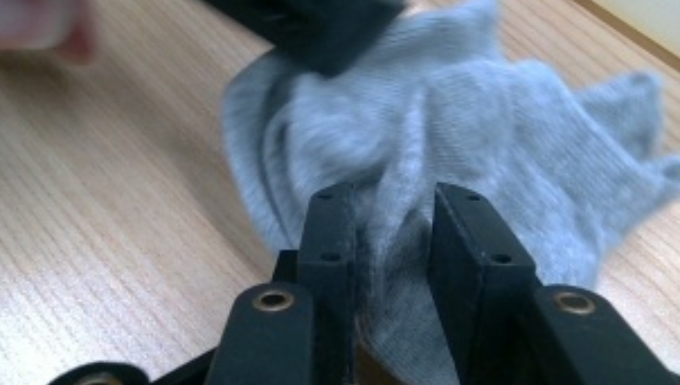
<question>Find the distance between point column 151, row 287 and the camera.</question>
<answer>Roughly 11.0 cm</answer>
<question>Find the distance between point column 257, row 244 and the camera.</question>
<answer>Roughly 11.7 cm</answer>
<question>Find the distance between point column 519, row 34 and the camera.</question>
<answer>Roughly 15.7 cm</answer>
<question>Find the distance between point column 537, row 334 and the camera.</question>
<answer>Roughly 6.1 cm</answer>
